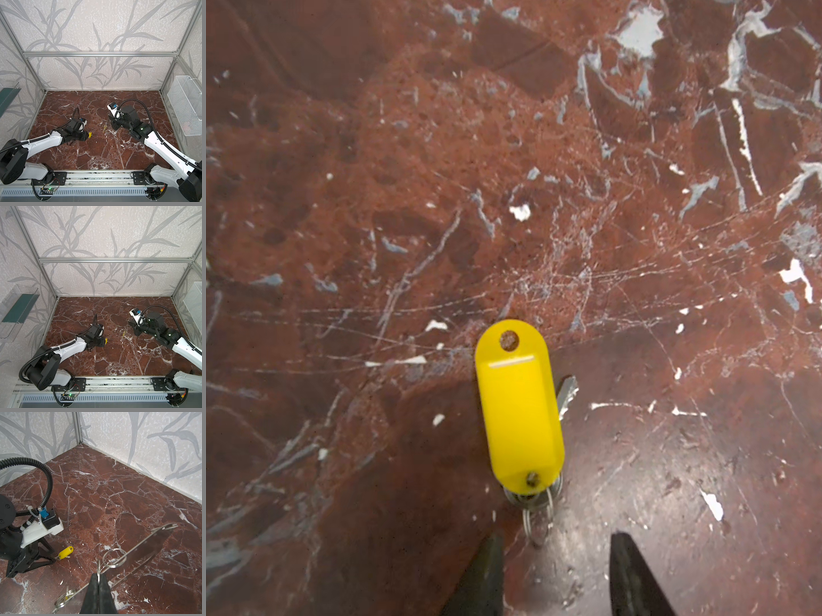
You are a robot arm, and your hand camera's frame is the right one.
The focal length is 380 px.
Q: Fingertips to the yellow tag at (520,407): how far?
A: Approximately 1.5 in.
